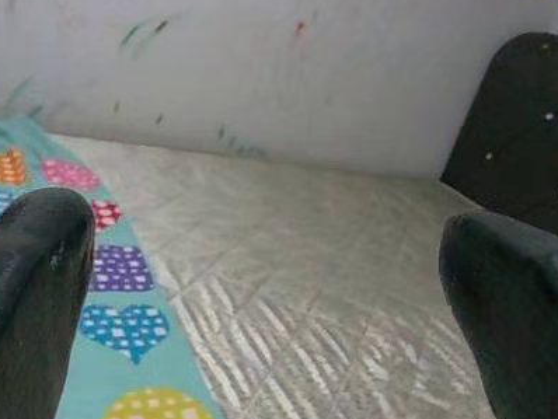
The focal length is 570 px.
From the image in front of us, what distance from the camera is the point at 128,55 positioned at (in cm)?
133.3

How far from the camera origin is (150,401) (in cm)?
64.1

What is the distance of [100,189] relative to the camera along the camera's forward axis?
1091 mm

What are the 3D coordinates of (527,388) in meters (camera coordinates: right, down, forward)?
(0.033, 0.024, 0.080)

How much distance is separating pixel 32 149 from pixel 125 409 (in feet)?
2.324

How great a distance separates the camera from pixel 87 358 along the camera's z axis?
66.8 cm

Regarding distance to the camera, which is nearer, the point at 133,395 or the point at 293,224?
the point at 133,395

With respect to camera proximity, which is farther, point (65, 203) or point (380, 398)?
point (380, 398)

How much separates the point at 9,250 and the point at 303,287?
937 mm

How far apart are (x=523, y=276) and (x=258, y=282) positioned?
2.926 ft

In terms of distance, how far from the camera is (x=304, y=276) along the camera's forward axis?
1038 mm

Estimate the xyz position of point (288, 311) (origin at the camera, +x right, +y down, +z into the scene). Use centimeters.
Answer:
(1.3, 16.1, 90.9)

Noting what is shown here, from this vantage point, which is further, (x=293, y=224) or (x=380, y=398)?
(x=293, y=224)

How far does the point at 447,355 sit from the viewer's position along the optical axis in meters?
0.942

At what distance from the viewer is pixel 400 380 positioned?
839 millimetres

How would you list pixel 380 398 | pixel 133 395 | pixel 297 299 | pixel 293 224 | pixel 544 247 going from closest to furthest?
pixel 544 247 < pixel 133 395 < pixel 380 398 < pixel 297 299 < pixel 293 224

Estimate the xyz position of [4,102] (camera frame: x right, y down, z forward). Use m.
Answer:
(-0.629, -0.244, 1.251)

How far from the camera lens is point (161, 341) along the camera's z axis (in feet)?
2.435

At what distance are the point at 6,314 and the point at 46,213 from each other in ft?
0.078

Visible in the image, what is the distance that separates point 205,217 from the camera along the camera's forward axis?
113.5cm

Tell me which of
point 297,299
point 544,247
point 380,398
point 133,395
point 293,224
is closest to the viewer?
point 544,247

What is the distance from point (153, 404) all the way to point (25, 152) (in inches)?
27.02
